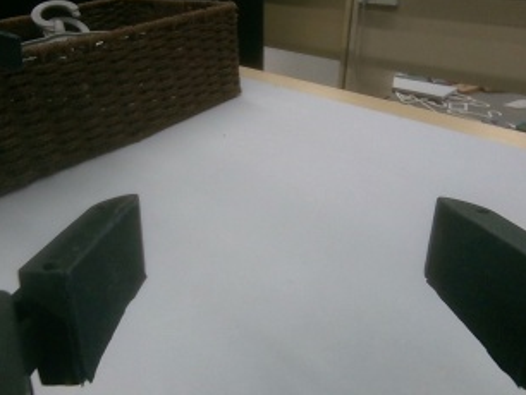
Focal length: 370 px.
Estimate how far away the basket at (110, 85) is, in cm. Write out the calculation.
True span ≈ 11.6 cm
Edges: (46, 43), (95, 155)
Apparent span = sqrt((95 - 46)^2 + (155 - 43)^2) = 122 px
Depth = focal length * true span / apparent span = 370 * 11.6 / 122 = 35.2 cm
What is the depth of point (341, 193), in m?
0.337
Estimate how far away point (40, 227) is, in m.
0.312
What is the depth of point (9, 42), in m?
0.266
